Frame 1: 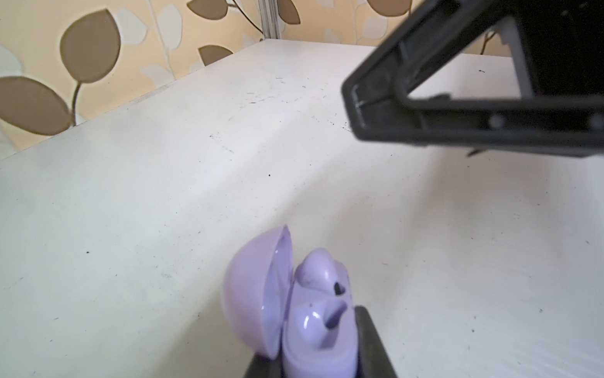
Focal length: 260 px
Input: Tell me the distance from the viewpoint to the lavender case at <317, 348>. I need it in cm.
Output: 7.3 cm
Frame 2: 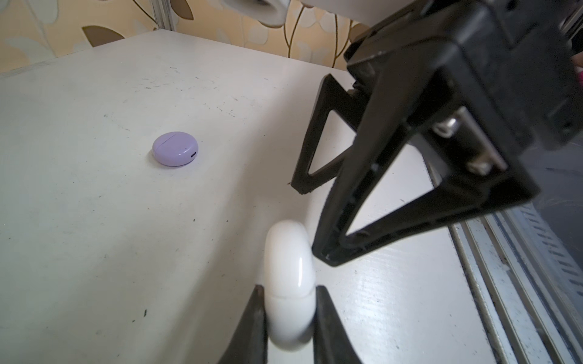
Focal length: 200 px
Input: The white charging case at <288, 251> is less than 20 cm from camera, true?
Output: yes
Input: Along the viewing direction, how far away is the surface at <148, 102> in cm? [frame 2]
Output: 33.5 cm
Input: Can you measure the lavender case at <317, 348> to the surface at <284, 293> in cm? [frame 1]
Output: 1.8 cm
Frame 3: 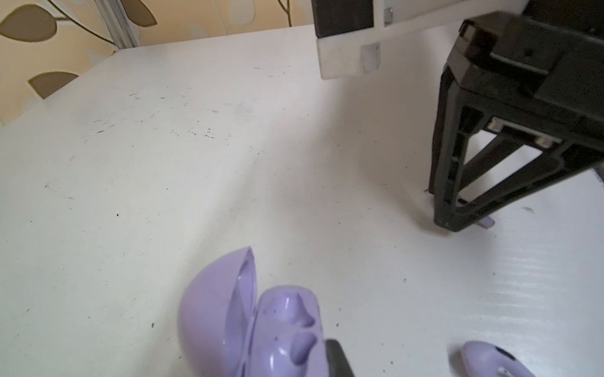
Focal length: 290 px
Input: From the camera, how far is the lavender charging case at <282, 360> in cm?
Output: 7.4 cm
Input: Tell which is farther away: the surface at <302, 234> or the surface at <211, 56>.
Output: the surface at <211, 56>
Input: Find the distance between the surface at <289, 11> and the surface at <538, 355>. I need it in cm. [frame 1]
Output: 79.2 cm
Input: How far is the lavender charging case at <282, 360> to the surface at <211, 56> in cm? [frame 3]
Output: 52.4 cm
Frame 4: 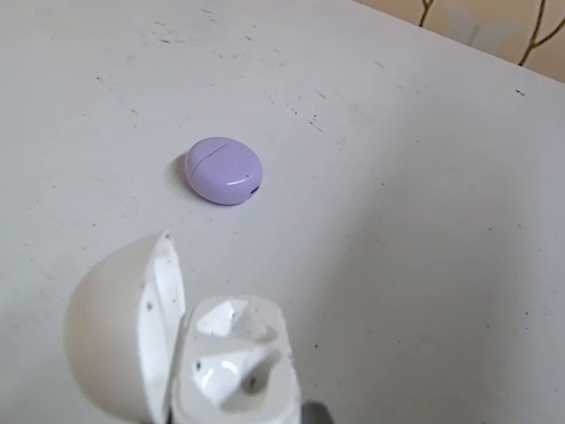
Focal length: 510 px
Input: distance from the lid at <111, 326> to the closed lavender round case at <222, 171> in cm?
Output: 22.7 cm
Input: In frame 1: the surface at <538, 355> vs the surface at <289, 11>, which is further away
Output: the surface at <289, 11>
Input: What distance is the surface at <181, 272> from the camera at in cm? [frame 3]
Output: 19.7 cm
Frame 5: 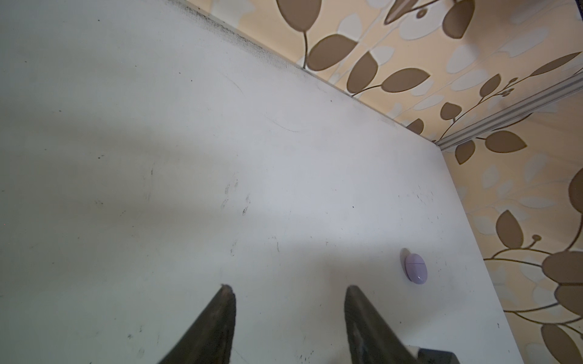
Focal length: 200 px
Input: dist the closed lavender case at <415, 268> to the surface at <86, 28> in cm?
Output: 54.0 cm
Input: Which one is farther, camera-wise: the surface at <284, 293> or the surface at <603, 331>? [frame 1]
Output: the surface at <603, 331>
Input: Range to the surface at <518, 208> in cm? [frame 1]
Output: 20.7 cm
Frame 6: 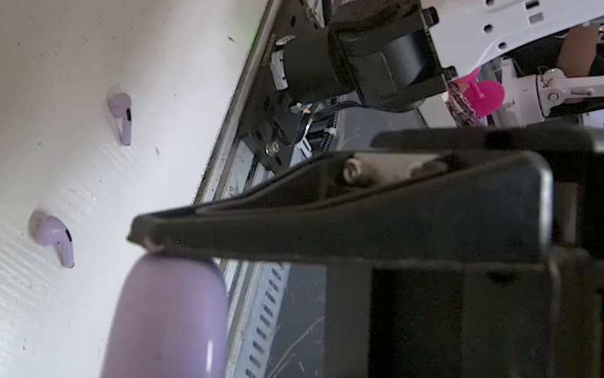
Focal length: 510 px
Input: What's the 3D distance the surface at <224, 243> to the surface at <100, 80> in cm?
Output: 26.5 cm
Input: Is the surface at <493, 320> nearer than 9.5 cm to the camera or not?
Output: no
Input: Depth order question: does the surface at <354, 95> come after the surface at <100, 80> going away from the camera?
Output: yes
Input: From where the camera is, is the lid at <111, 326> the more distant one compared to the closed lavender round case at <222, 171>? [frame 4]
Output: no
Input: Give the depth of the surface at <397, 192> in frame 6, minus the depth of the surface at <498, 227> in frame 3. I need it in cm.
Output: -8.5 cm
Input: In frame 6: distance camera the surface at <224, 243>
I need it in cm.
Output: 9.3 cm
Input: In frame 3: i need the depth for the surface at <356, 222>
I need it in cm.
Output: 20.7 cm
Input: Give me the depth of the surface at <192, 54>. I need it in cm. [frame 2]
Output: 49.8 cm
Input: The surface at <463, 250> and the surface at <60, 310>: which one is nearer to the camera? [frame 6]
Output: the surface at <463, 250>
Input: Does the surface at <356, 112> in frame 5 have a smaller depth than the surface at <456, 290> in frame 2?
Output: no
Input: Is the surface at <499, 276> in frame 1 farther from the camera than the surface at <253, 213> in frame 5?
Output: no
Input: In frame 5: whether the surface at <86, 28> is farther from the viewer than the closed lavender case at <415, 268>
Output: no
